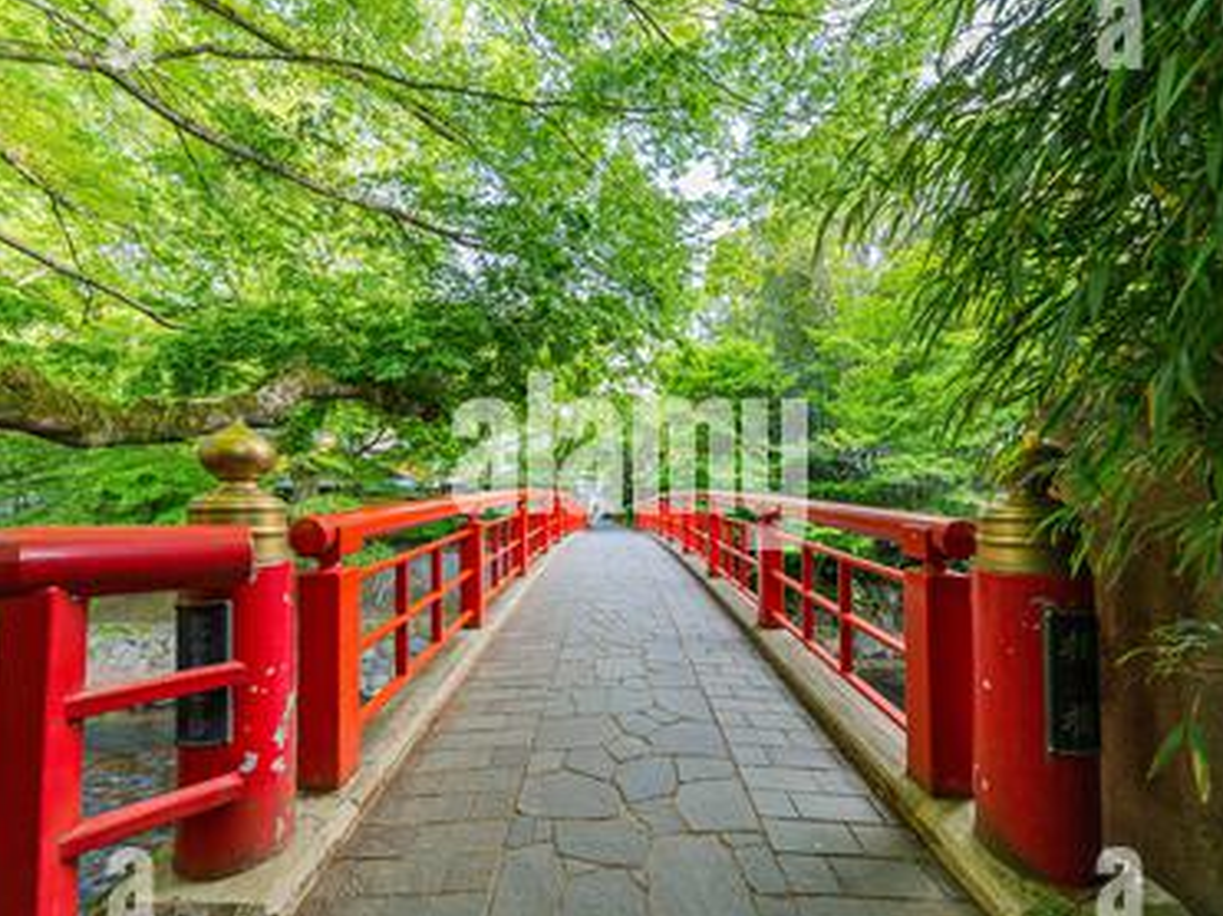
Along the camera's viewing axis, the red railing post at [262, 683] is 6 ft out.
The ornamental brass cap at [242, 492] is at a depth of 7 ft.
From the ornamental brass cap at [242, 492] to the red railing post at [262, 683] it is 2 ft.
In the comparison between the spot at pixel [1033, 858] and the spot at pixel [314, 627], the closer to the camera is the spot at pixel [1033, 858].
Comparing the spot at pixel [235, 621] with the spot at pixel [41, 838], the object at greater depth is the spot at pixel [235, 621].
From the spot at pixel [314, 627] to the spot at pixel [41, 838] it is 3 ft.
